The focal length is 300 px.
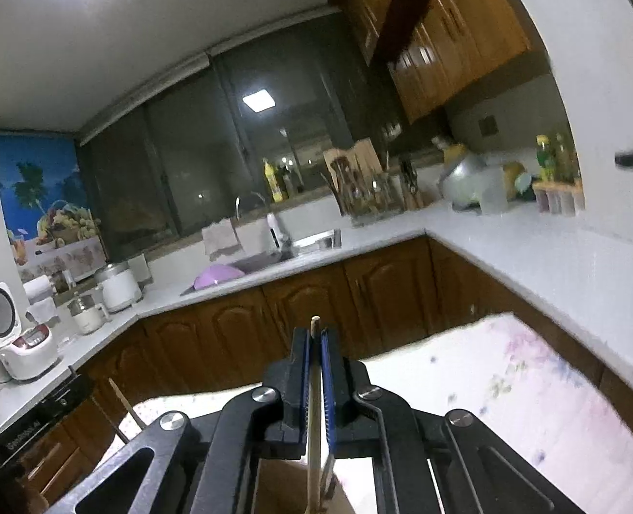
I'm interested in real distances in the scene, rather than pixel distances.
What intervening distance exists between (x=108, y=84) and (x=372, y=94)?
71.43 inches

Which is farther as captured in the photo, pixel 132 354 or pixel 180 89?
pixel 180 89

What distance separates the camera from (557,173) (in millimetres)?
755

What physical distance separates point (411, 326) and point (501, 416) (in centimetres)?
98.8

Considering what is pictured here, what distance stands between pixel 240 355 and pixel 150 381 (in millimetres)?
509

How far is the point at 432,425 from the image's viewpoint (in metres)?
0.063

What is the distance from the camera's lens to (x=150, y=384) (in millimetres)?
1237

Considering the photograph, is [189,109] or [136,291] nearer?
[136,291]

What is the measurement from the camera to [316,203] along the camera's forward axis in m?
1.674

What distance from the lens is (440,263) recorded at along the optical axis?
105.2 cm

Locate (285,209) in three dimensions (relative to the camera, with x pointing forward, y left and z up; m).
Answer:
(1.694, 0.180, 0.270)

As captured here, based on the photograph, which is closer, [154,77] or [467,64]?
[467,64]

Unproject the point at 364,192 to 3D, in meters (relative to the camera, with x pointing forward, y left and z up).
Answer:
(1.480, -0.246, 0.327)

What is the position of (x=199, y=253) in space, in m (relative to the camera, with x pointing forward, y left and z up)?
(1.811, 0.748, 0.021)

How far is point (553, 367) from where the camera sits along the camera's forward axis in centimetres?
29.7

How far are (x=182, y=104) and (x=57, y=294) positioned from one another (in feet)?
5.024

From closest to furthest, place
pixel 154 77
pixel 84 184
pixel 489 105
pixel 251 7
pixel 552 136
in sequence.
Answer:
pixel 552 136 → pixel 489 105 → pixel 251 7 → pixel 154 77 → pixel 84 184

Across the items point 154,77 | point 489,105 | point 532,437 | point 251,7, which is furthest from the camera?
point 154,77

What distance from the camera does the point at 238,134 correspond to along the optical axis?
1.796 m

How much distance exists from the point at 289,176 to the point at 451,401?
5.095ft

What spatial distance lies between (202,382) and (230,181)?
125.1 cm

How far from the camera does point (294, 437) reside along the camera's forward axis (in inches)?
2.57

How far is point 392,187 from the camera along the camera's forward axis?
4.806 ft
